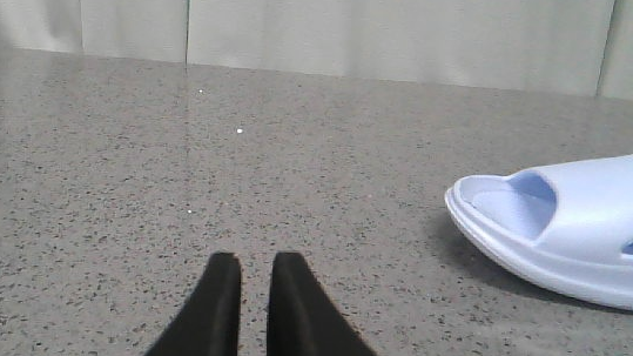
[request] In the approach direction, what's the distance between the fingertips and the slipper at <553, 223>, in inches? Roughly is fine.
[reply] Approx. 6 inches
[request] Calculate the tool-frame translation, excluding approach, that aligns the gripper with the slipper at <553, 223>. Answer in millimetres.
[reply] Right by 142 millimetres; down by 66 millimetres
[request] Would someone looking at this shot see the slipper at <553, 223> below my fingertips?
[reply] No
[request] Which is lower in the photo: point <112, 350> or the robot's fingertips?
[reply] Point <112, 350>
